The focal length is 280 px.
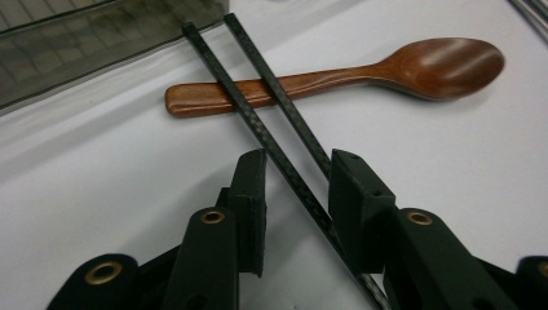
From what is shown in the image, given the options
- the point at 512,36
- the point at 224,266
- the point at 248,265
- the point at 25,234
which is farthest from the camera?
the point at 512,36

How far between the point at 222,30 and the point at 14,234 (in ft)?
0.444

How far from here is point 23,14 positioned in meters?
0.100

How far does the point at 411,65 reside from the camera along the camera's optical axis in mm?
151

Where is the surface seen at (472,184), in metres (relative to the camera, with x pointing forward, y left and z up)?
(0.139, -0.099, -0.014)

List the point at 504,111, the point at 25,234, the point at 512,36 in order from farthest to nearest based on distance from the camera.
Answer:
the point at 512,36
the point at 504,111
the point at 25,234

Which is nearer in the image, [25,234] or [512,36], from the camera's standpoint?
[25,234]

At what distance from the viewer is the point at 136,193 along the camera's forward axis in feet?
0.375

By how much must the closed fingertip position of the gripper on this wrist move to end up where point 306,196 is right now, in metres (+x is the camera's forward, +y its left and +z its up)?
(0.006, -0.004, -0.010)

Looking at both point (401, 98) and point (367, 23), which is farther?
point (367, 23)

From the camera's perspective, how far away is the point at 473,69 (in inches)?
6.04

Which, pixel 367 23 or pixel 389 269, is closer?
pixel 389 269

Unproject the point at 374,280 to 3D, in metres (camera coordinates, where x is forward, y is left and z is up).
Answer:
(0.107, -0.038, -0.048)

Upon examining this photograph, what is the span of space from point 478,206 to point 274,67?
0.124m

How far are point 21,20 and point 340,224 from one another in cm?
13.3

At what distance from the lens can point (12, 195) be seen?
0.352ft

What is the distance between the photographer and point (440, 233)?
6.4cm

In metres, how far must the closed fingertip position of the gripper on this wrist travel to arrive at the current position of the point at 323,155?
0.021

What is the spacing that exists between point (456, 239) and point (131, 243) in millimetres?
105

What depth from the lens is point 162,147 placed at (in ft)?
0.410

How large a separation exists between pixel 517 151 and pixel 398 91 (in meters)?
0.072

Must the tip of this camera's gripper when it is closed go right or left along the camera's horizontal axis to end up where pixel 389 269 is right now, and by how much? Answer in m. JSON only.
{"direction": "right", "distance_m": 0.020}

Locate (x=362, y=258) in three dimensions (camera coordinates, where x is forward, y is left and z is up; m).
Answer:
(0.076, -0.024, -0.028)

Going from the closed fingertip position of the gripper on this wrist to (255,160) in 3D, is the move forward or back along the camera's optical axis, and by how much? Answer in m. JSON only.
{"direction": "back", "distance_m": 0.022}

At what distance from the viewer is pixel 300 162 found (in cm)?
13.1

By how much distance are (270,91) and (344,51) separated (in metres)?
0.062

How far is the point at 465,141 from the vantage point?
151mm
